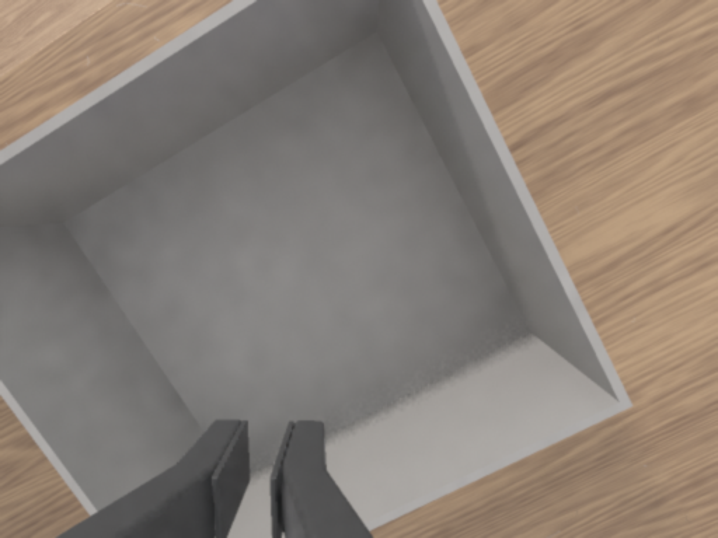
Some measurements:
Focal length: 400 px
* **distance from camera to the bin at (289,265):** 23.1 cm
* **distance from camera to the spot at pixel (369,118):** 21.7 cm
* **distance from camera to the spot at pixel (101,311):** 22.2 cm
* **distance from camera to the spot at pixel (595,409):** 15.5 cm
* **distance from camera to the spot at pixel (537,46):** 21.2 cm
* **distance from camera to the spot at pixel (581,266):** 23.1 cm
